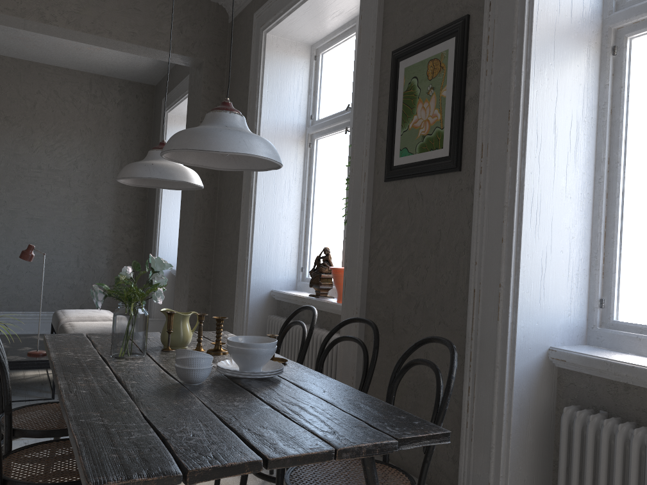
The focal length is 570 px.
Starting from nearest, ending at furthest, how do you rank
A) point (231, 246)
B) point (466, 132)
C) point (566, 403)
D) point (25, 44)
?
point (566, 403) → point (466, 132) → point (231, 246) → point (25, 44)

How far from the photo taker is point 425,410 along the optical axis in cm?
229

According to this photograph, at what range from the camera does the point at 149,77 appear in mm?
7295

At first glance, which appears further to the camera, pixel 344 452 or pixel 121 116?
pixel 121 116

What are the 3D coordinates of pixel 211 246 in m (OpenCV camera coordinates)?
(-0.96, 0.04, 4.91)

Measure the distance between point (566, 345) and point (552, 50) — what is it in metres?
1.05

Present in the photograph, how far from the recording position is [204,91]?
4872 mm

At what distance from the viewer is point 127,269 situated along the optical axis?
92.5 inches

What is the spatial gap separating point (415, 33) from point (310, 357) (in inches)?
76.6

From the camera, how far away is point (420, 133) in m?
2.43

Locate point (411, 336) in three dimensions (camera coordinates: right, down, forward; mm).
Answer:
(377, 401, 2403)

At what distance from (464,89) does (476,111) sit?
12 cm

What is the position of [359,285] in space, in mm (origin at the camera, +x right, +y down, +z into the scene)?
(174, 208, 2739)

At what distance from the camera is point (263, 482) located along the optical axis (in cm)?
291

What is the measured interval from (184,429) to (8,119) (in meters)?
6.70

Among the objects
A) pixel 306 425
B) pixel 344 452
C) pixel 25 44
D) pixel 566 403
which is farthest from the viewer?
pixel 25 44

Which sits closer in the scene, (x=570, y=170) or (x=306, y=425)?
(x=306, y=425)

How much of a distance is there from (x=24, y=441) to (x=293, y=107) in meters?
2.78

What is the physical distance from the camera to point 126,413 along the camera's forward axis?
5.01 feet

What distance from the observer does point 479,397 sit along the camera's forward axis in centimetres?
199

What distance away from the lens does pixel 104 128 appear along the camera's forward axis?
24.2 ft

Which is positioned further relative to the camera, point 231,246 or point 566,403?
point 231,246

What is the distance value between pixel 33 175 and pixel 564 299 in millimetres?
6708
